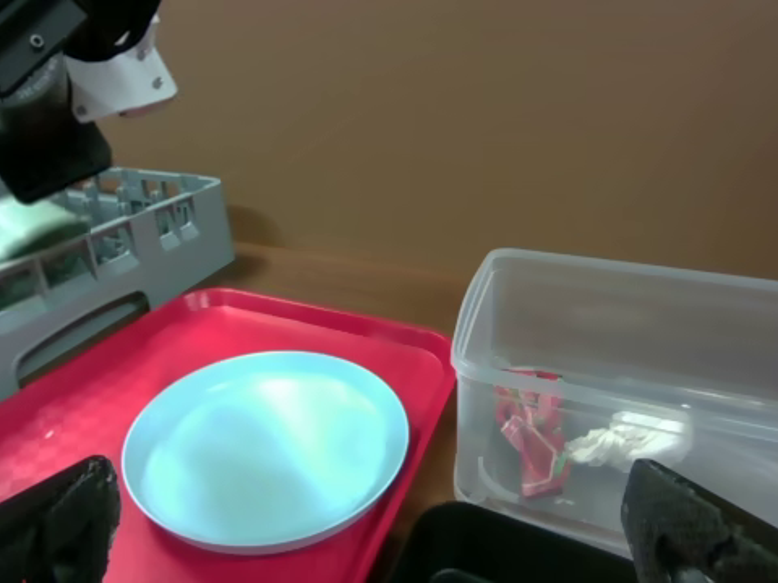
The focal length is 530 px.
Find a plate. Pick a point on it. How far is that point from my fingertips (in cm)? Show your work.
Where the fingertips would meet: at (369, 482), depth ≈ 9.5 cm
Plate: at (266, 444), depth ≈ 36.1 cm
Forward = object depth − fingertip depth = 36.1 − 9.5 = 26.6 cm
Right of the fingertips ≈ -7.2 cm
Down from the fingertips ≈ 7.1 cm
Total distance = √(forward² + right² + down²) = √(26.6² + (-7.2)² + 7.1²) = 28.5 cm
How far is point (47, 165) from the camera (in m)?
0.329
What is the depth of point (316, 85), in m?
0.598
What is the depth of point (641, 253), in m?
0.552
